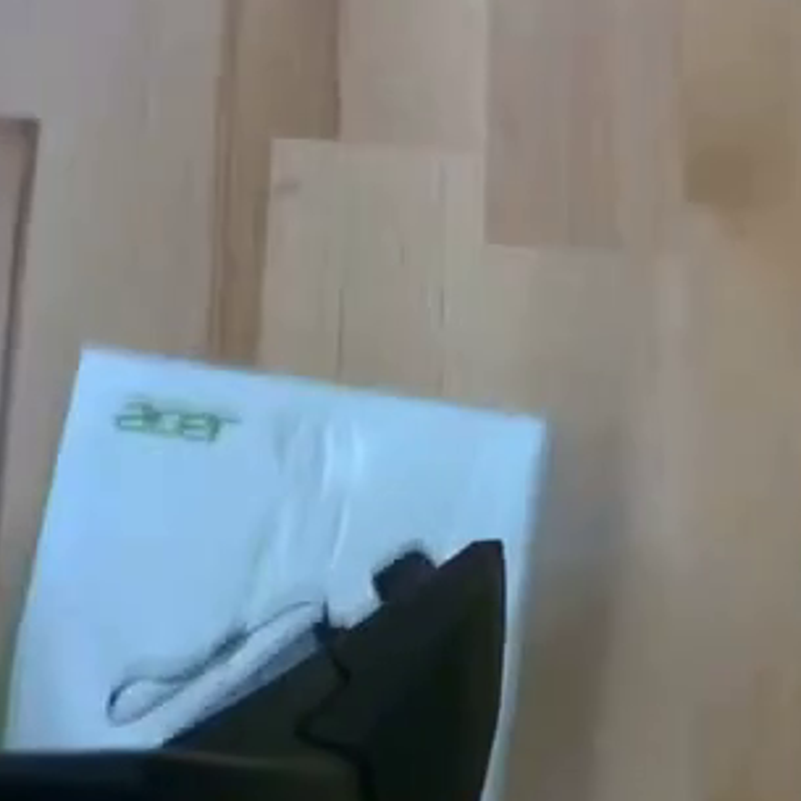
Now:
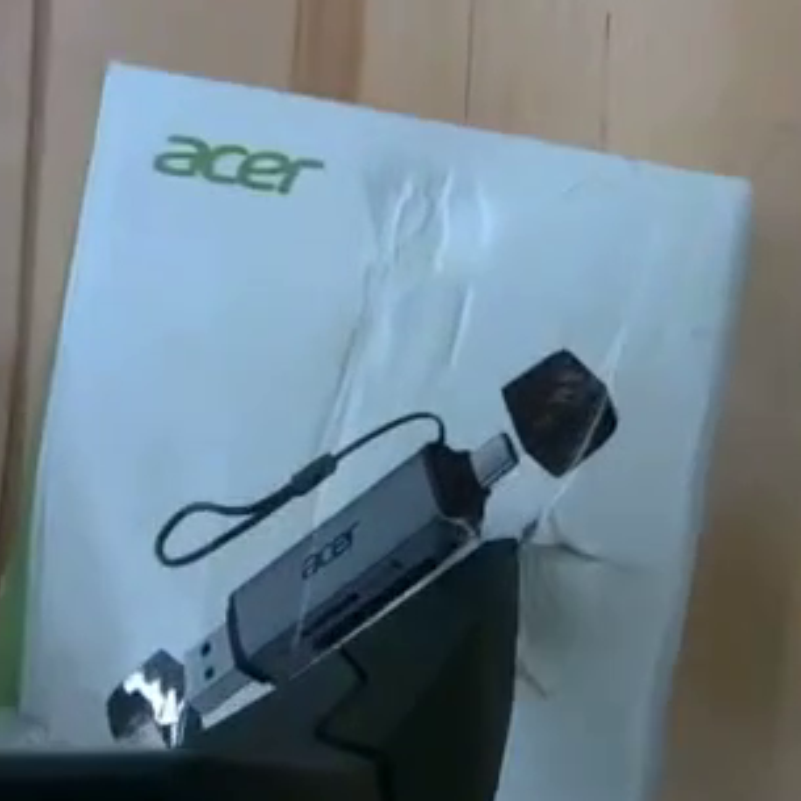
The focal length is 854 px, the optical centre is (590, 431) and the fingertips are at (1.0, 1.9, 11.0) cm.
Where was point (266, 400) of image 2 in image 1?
[188, 594]
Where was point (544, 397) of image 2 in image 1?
[399, 583]
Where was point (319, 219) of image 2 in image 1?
[236, 459]
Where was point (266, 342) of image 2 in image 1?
[189, 552]
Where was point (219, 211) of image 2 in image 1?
[163, 456]
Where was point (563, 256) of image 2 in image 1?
[411, 481]
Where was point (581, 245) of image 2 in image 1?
[424, 473]
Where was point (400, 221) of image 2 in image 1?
[295, 458]
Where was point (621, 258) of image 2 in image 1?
[454, 477]
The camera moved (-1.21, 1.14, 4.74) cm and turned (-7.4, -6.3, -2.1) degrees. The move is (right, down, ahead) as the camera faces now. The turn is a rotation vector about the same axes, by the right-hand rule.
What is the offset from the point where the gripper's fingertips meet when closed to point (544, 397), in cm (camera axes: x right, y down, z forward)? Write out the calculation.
In image 1: (399, 583)
Lens distortion: small
With the camera's turn undone = (399, 583) rotated by (7.4, 6.3, 2.1) degrees = (494, 464)
Disparity in y = 464 − 397 = 67 px
Pixels from centre = 464 − 431 = 33 px
Depth = (focal length × move down − pixels from centre × move ahead) ÷ disparity = (854 × 1.14 − 33 × 4.74) ÷ 67 = (973.56 − 156.42) ÷ 67 = 817.14 ÷ 67 = 12.2 cm
Right of the camera = (x − centre x) × depth ÷ focal length = (544 − 590) × 12.2 ÷ 854 = -0.7 cm
Down from the camera = (y − centre y) × depth ÷ focal length = (397 − 431) × 12.2 ÷ 854 = -0.5 cm
Offset = (right, down, depth) − fingertips = (-0.7, -0.5, 12.2) − (1.0, 1.9, 11.0) = (-1.7, -2.4, 1.2) cm
Between the fingers? no
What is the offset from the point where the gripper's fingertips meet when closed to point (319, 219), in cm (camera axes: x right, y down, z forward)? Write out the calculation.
In image 1: (236, 459)
Lens distortion: small
With the camera's turn undone = (236, 459) rotated by (7.4, 6.3, 2.1) degrees = (342, 338)
Disparity in y = 338 − 219 = 119 px
Pixels from centre = 338 − 431 = -93 px
Depth = (focal length × move down − pixels from centre × move ahead) ÷ disparity = (854 × 1.14 − (-93) × 4.74) ÷ 119 = (973.56 − (-440.82)) ÷ 119 = 1414.38 ÷ 119 = 11.9 cm
Right of the camera = (x − centre x) × depth ÷ focal length = (319 − 590) × 11.9 ÷ 854 = -3.8 cm
Down from the camera = (y − centre y) × depth ÷ focal length = (219 − 431) × 11.9 ÷ 854 = -3.0 cm
Offset = (right, down, depth) − fingertips = (-3.8, -3.0, 11.9) − (1.0, 1.9, 11.0) = (-4.8, -4.9, 0.9) cm
Between the fingers? no
